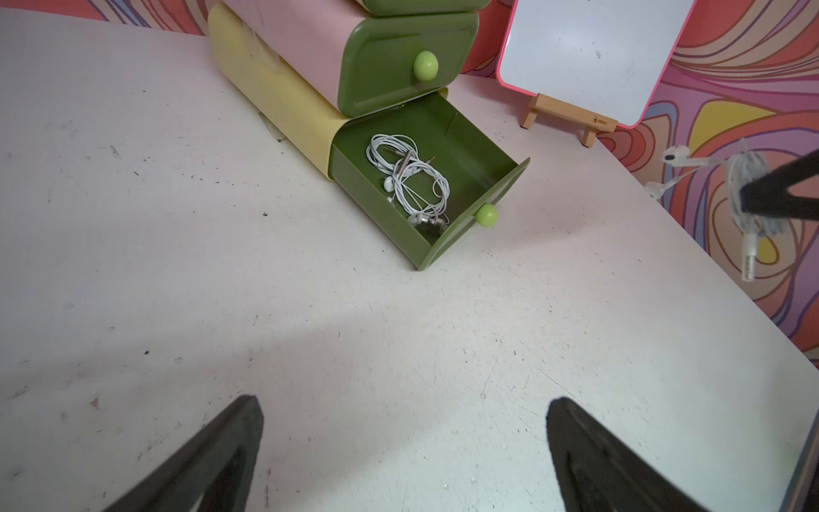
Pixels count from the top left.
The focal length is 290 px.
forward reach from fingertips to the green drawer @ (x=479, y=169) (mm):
342
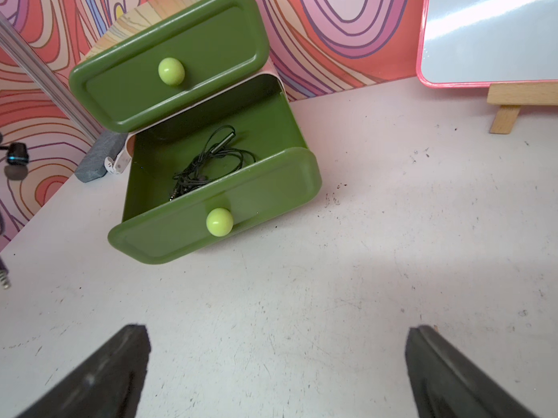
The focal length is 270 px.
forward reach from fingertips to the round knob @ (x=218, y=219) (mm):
145
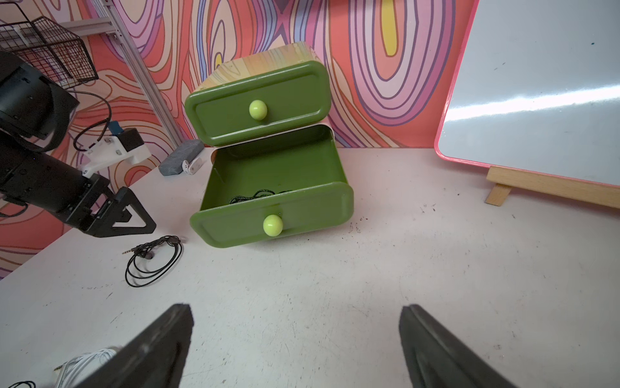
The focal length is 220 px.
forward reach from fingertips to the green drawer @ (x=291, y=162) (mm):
310
